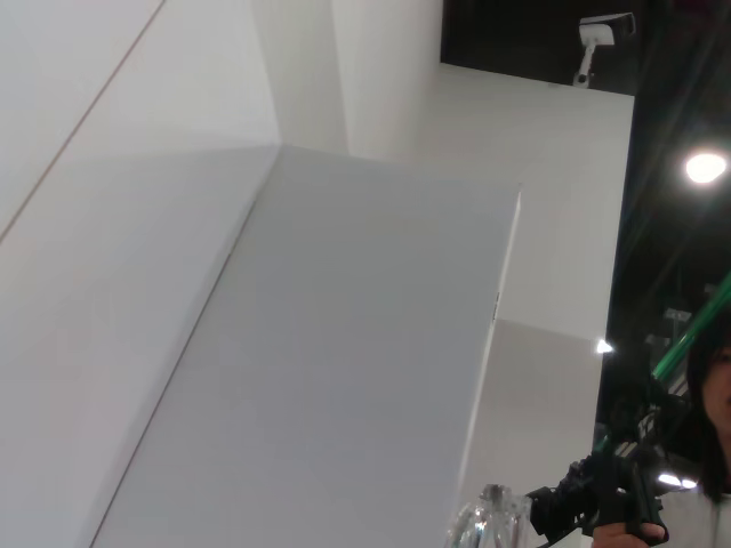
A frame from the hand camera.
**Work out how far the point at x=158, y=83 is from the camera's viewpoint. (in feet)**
2.3 feet

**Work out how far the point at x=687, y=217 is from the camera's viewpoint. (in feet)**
11.2 feet

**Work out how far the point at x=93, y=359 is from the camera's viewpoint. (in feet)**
2.3 feet

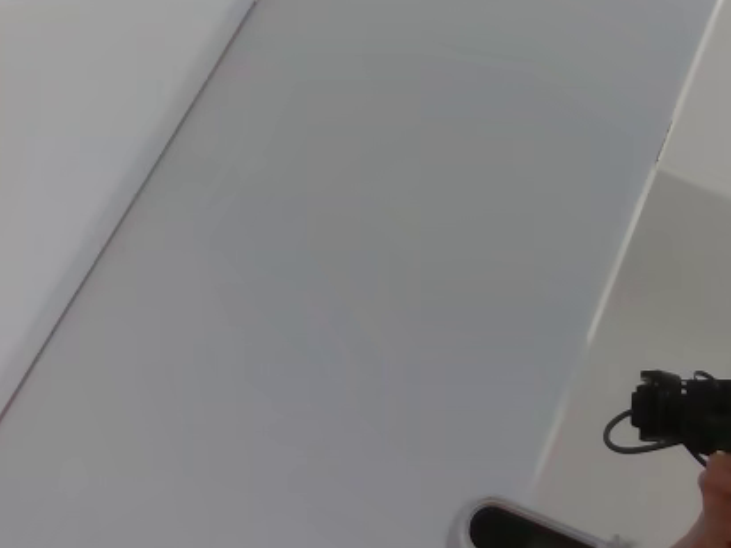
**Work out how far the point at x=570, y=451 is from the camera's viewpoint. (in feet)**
5.6 feet

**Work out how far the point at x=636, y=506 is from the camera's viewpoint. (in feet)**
5.4 feet

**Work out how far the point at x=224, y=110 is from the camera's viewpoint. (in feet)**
2.9 feet

